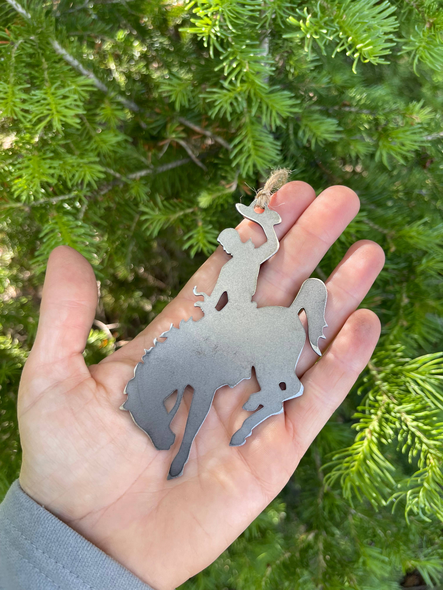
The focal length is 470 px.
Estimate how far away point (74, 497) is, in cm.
16.7
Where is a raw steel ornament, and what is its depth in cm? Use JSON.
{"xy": [228, 348], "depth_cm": 18.5}
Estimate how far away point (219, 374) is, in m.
0.182
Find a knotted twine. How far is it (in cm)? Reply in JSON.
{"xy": [271, 186], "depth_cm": 17.8}
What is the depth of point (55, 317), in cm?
16.8
